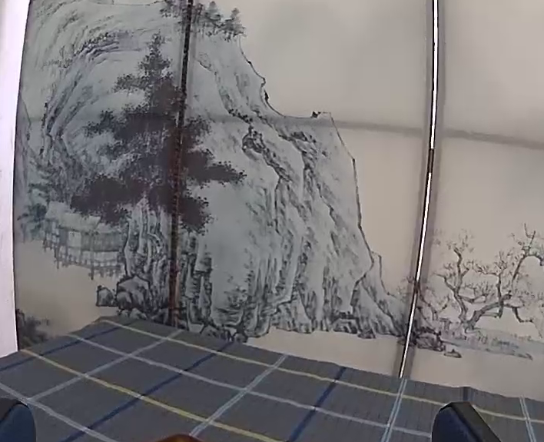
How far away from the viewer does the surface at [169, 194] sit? 97.8 centimetres.
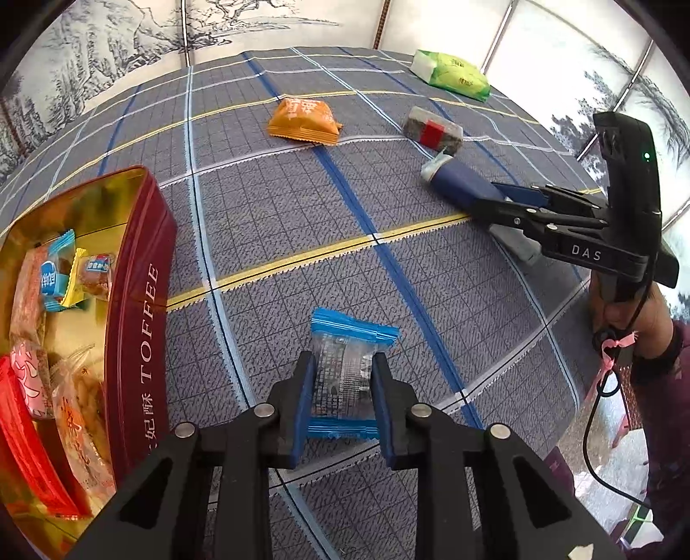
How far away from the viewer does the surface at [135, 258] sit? 9.4 centimetres.
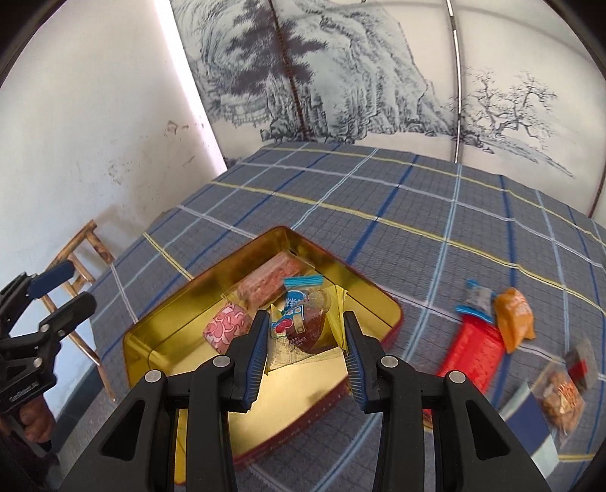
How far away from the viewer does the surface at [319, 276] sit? 23.8 centimetres.
